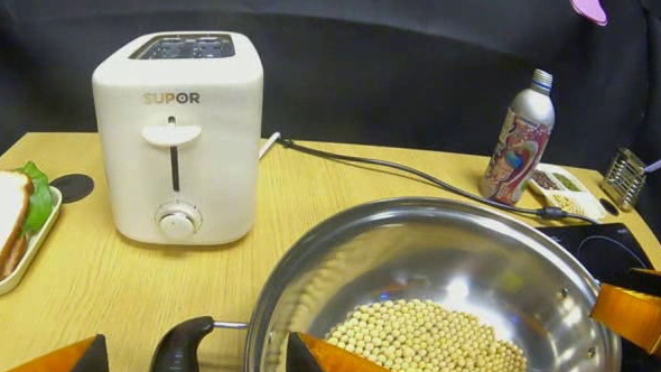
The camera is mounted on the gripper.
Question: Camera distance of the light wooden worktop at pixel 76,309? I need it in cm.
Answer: 18.3cm

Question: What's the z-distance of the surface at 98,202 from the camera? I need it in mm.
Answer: 283mm

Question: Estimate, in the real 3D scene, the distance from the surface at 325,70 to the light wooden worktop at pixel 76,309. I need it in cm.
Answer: 48.9cm

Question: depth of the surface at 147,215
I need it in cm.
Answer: 23.3cm

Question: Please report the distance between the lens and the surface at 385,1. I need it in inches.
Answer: 19.9in

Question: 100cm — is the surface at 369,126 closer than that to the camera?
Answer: yes

